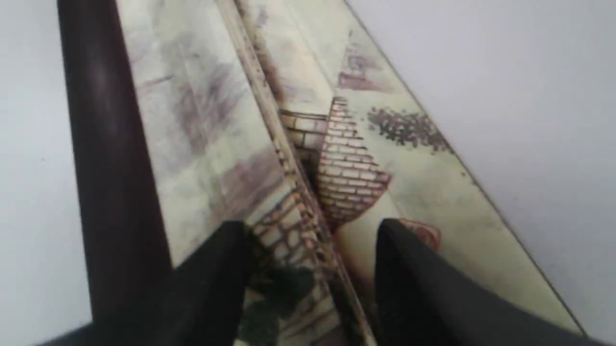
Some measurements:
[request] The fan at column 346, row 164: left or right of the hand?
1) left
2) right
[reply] 2
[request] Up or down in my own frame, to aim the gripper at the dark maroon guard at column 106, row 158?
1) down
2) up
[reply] 2
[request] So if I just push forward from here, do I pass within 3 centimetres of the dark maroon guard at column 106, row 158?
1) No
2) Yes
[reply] 1
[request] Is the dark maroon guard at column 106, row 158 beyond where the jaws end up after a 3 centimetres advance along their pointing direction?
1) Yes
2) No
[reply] 2
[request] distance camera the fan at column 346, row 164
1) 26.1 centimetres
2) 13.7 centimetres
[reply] 2
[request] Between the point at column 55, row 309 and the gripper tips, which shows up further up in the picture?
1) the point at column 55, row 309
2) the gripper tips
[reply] 2
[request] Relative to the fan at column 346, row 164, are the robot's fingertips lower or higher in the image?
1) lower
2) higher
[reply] 1
